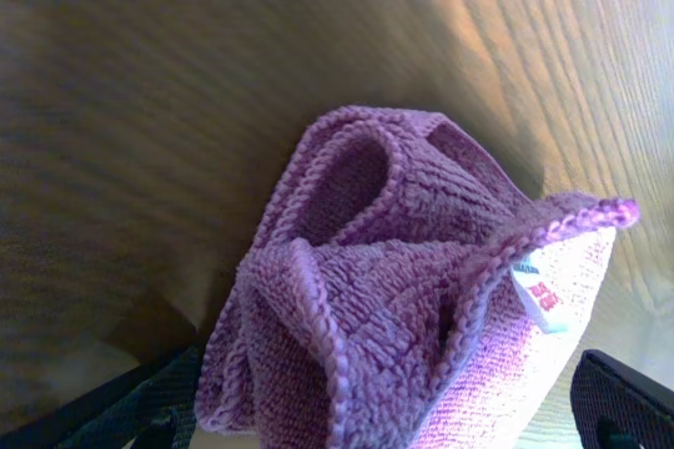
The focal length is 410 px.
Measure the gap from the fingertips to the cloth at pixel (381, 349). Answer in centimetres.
3.0 centimetres
